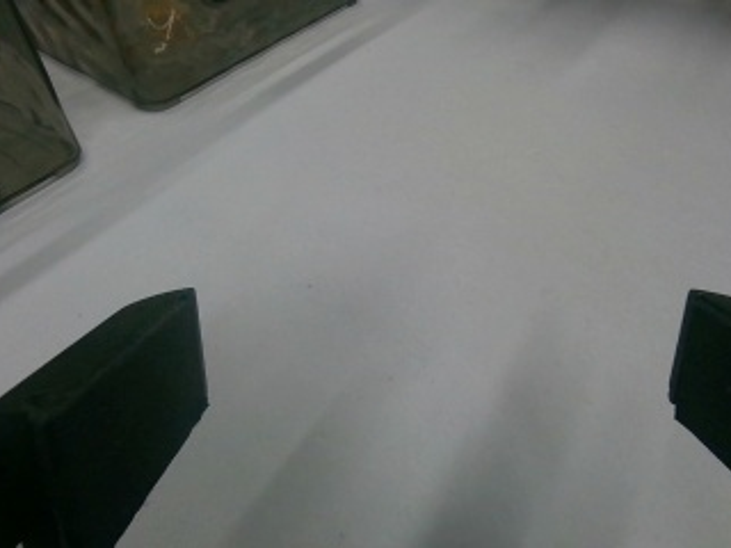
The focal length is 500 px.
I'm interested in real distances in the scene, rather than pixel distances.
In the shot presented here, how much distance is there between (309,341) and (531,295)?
74 mm

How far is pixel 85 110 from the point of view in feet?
0.666

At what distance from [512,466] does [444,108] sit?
158mm

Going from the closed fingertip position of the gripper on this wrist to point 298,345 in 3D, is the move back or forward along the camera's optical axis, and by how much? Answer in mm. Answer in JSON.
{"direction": "forward", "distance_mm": 32}

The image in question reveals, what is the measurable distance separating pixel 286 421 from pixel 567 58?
24.0 cm

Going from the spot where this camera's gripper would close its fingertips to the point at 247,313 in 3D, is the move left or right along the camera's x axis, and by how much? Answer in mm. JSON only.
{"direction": "left", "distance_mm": 50}

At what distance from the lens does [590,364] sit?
0.481ft

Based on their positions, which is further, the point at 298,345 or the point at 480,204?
the point at 480,204

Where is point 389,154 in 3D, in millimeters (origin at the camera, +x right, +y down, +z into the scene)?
(10, -48, 200)

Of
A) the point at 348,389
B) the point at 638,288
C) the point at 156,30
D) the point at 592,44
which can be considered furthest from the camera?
the point at 592,44

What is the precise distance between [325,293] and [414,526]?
2.80 inches

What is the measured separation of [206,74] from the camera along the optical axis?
215 mm

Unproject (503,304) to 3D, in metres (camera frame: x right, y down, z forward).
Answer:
(0.045, 0.010, 0.158)

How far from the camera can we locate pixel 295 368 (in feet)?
0.459

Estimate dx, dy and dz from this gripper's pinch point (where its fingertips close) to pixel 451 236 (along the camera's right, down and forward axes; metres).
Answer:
(0.015, -0.021, 0.062)

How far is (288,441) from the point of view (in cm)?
12.7

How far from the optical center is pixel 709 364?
75 millimetres

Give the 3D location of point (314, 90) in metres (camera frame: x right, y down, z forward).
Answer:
(-0.023, -0.083, 0.224)

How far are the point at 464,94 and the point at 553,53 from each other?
2.87 inches

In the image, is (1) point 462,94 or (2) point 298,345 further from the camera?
(1) point 462,94

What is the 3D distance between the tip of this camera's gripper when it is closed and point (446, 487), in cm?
4.7

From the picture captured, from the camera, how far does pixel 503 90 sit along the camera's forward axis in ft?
0.777

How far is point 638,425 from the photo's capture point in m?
0.135

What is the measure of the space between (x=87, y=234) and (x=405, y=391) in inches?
4.49

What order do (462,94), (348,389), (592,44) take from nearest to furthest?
(348,389)
(462,94)
(592,44)

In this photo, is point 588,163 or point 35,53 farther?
point 588,163

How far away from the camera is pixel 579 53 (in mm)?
265
